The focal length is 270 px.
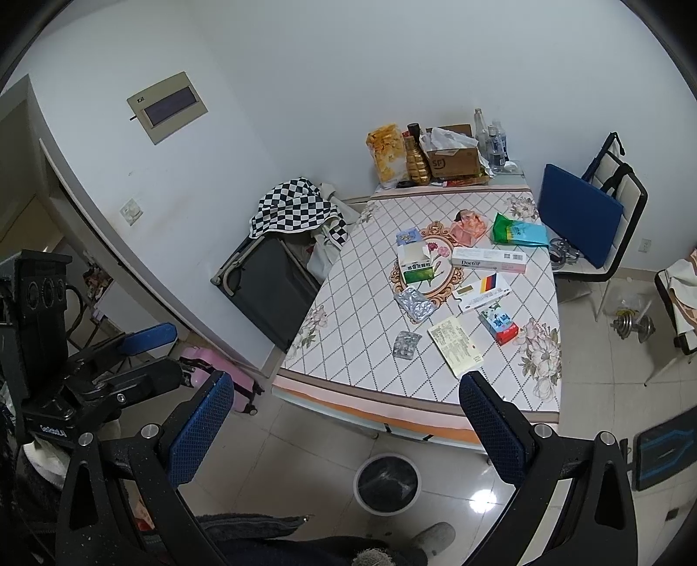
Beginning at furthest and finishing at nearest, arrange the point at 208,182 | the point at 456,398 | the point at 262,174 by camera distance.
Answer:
the point at 262,174 > the point at 208,182 > the point at 456,398

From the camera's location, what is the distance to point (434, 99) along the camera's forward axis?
86.7cm

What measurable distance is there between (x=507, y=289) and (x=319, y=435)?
1.125 metres

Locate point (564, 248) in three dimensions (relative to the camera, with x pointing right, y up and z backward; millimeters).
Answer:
(973, 209, -884)

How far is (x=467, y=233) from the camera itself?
29.21 inches

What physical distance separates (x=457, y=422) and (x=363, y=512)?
0.866 metres

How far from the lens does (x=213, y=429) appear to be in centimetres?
8.3

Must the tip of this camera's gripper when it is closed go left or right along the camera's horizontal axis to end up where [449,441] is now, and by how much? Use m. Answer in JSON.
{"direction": "right", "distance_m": 0.200}

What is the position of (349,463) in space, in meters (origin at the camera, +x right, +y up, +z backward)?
(0.021, -0.791, -1.099)

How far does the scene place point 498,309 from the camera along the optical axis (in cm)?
53.3

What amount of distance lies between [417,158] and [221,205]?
0.993 m

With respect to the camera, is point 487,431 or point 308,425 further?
point 308,425

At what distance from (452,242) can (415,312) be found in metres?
0.273

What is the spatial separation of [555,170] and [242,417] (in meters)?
2.156

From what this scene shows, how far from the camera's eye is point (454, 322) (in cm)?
59.6

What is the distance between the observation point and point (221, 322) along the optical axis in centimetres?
133.0

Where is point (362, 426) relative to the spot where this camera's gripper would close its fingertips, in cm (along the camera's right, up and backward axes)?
(3.7, -24.3, -40.3)

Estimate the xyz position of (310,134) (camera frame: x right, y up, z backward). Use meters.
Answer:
(-0.180, 0.854, -1.236)

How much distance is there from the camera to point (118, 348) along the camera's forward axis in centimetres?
16.1

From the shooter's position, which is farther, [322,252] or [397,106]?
[322,252]

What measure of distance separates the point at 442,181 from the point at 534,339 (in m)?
0.768

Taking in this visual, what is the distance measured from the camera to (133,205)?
869 millimetres

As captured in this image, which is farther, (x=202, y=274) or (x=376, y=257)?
(x=202, y=274)

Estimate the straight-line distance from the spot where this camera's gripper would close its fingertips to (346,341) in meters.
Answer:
0.567

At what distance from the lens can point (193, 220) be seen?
1141 mm

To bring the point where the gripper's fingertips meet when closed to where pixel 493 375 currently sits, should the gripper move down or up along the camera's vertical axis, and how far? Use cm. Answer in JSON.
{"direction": "down", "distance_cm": 12.7}

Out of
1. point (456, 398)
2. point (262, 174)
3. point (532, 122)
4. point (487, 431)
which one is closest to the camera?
point (487, 431)
